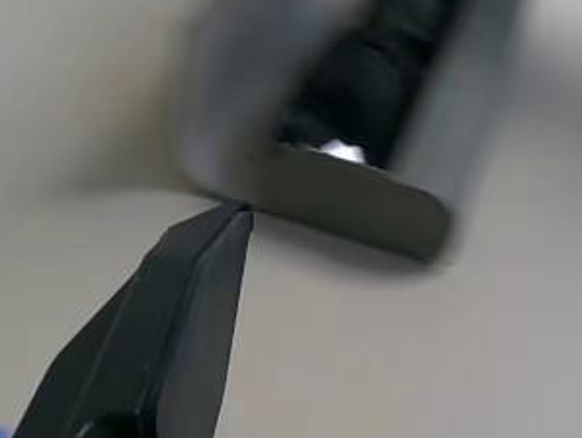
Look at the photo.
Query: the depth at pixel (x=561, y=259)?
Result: Roughly 23.4cm from the viewpoint.
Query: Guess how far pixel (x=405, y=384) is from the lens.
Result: It's 20.1cm away.
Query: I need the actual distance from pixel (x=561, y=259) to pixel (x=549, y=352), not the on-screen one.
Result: roughly 3.7cm
